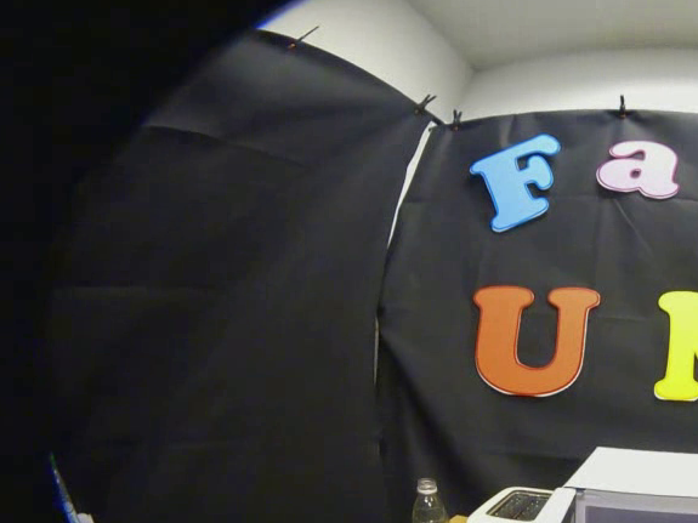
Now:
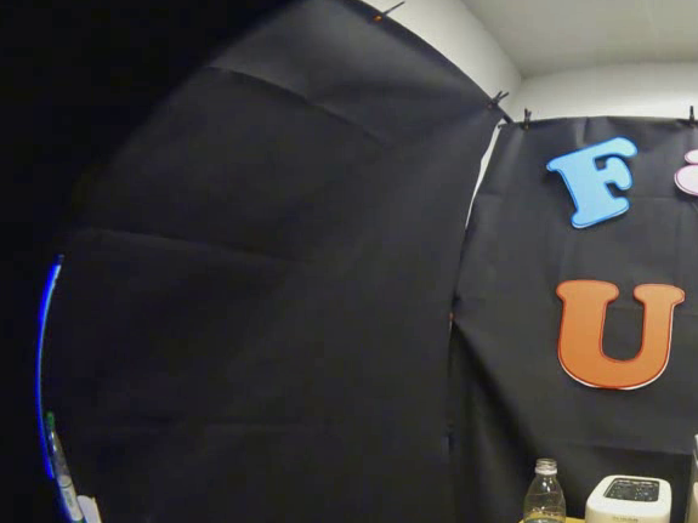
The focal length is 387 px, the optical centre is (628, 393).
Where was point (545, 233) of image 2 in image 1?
[466, 238]
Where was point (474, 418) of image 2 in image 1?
[403, 425]
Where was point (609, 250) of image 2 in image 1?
[527, 253]
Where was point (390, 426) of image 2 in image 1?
[325, 437]
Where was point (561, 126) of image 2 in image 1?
[488, 126]
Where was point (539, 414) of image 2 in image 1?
[460, 422]
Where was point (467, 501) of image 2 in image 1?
[401, 506]
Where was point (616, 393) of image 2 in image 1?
[531, 401]
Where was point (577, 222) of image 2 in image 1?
[496, 226]
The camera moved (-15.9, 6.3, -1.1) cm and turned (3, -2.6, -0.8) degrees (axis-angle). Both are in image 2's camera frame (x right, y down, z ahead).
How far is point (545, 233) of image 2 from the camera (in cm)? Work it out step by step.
Match in image 1: (466, 238)
Lens distortion: too large to triangulate
Depth ≈ 90.6 cm
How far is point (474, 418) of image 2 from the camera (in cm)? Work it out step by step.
Match in image 1: (403, 425)
Lens distortion: too large to triangulate
Depth ≈ 91.8 cm
